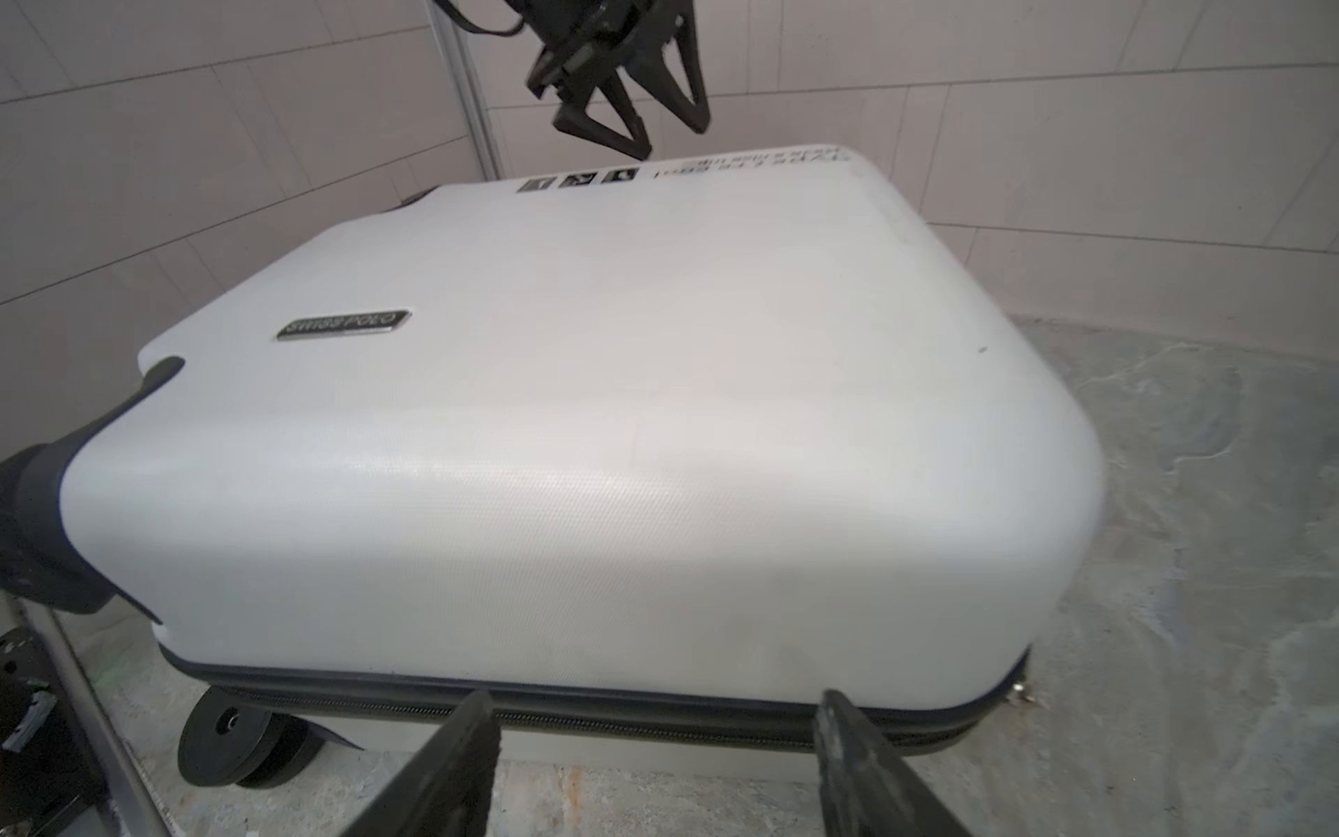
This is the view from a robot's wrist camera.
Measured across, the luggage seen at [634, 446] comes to 12 inches.
